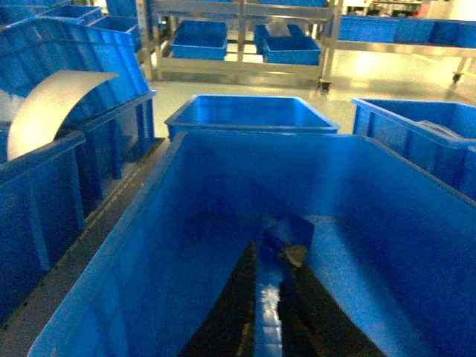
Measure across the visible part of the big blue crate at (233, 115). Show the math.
True size ≈ 33.7 cm
Endpoints: (169, 118), (319, 112)
Size in pixels = sqrt((319 - 169)^2 + (118 - 112)^2) = 150 px
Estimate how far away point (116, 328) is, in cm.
19.2
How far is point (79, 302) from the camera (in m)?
0.157
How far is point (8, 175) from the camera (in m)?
0.314
